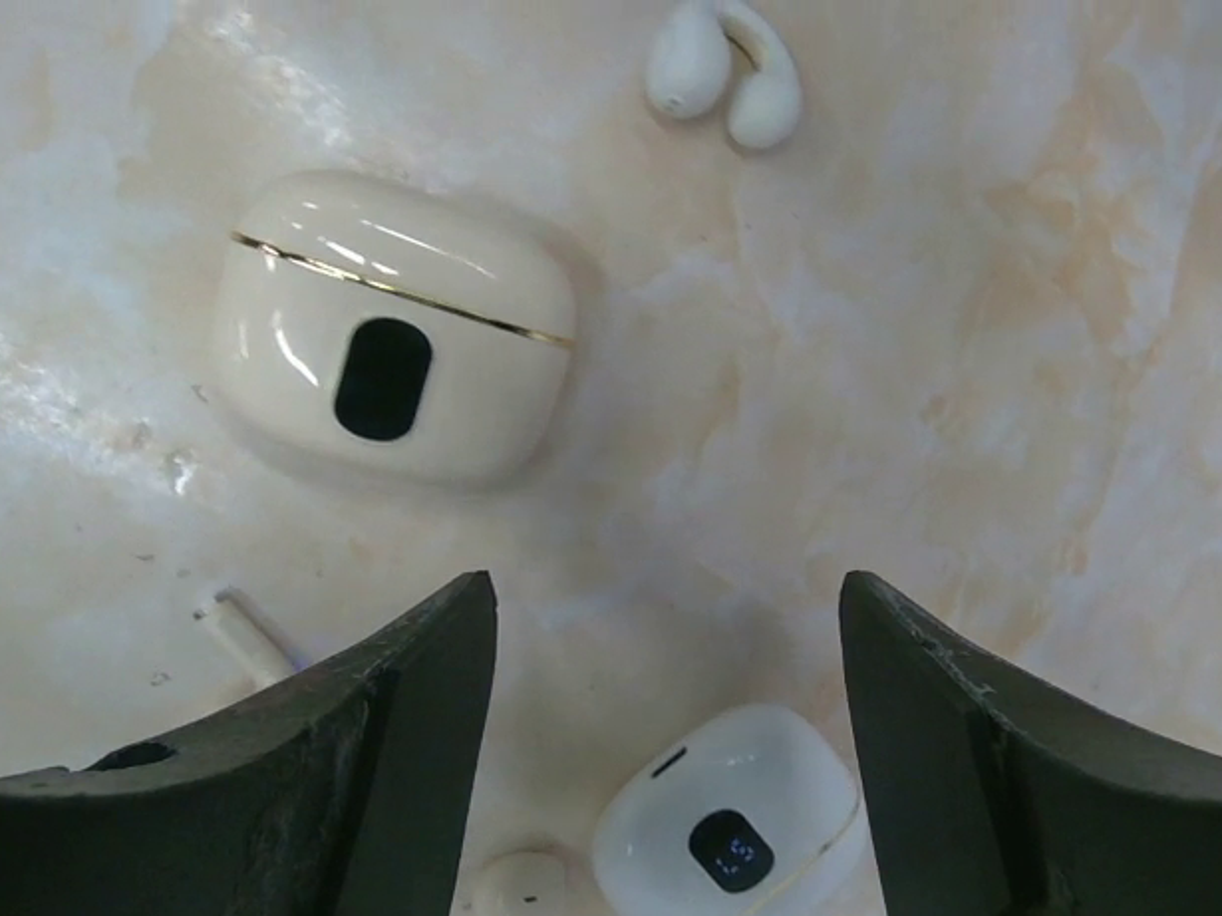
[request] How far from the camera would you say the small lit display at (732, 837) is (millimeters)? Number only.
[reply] 162
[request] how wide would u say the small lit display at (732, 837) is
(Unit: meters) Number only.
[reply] 0.012
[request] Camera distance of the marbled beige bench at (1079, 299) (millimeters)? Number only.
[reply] 182
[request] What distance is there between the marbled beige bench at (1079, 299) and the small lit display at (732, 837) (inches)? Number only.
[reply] 5.2
